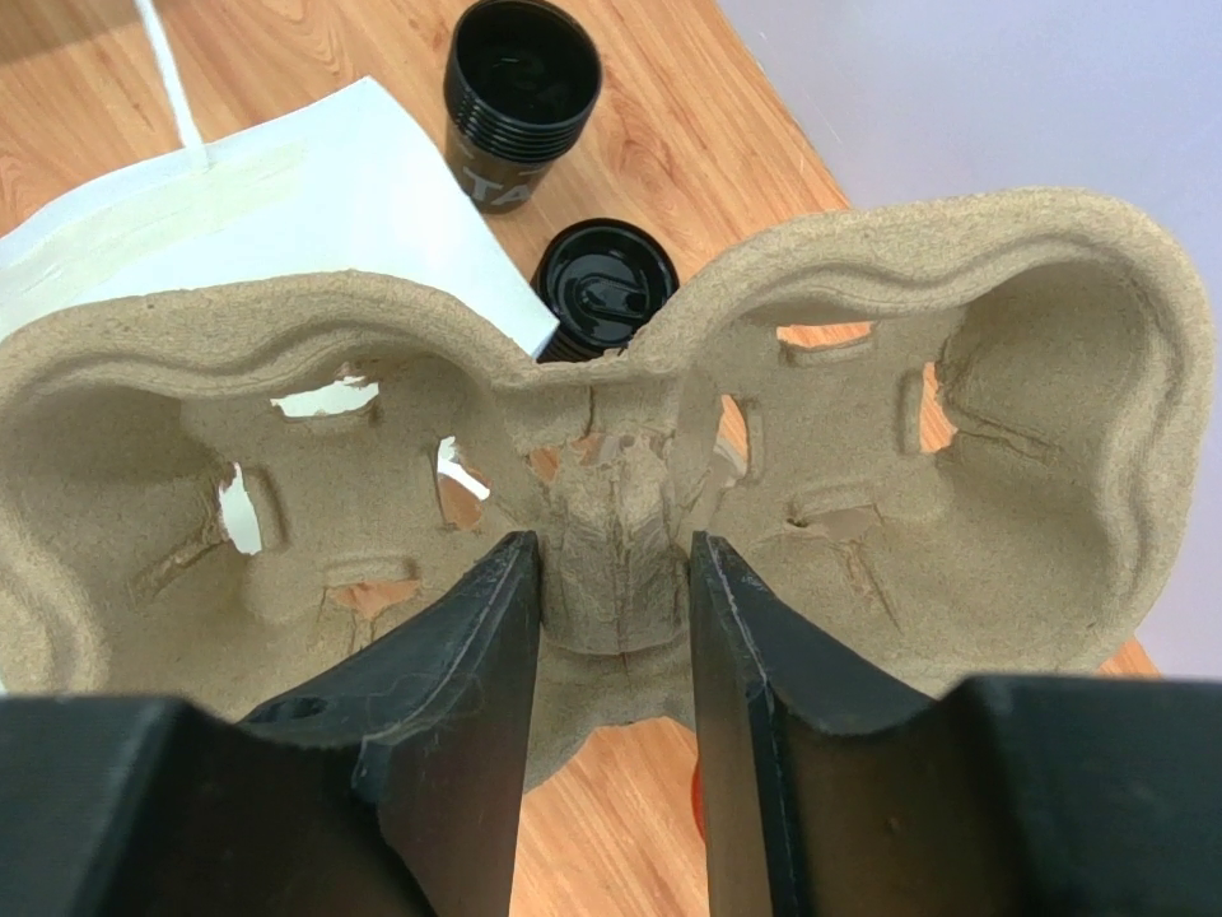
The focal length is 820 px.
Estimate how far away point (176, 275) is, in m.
0.267
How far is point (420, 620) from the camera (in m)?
0.100
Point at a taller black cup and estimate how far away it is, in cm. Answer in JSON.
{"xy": [522, 65], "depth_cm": 50.9}
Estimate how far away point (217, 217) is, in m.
0.270
